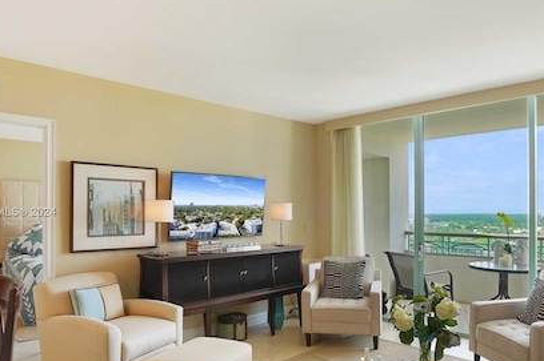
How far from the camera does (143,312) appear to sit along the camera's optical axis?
346 cm

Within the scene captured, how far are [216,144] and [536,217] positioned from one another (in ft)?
11.4

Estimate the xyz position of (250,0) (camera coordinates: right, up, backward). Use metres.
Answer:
(-0.11, 1.03, -2.47)

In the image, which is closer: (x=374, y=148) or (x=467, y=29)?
(x=467, y=29)

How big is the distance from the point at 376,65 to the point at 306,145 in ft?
7.75

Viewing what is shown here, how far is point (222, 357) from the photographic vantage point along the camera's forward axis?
268 cm

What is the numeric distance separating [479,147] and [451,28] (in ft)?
6.58

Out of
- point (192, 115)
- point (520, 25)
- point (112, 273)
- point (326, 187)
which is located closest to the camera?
point (520, 25)

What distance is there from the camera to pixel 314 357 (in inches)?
142

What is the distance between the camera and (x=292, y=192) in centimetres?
552

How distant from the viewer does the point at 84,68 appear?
377 centimetres

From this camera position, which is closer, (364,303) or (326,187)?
(364,303)

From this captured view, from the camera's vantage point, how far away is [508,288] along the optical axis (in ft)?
12.8

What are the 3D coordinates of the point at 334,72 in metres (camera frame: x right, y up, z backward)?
(0.56, 0.94, -3.64)

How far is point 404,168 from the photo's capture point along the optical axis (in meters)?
4.90

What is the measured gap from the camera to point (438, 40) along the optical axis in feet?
9.50

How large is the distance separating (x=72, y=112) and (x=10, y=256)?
274 cm

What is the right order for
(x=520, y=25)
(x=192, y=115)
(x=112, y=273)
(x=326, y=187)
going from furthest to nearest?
(x=326, y=187)
(x=192, y=115)
(x=112, y=273)
(x=520, y=25)

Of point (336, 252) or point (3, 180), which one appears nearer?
point (336, 252)

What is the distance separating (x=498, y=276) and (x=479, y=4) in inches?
113

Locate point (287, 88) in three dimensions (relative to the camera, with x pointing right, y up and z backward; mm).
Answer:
(172, 906, -4143)

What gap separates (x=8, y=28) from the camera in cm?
300

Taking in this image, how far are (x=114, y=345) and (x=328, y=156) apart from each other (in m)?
3.74
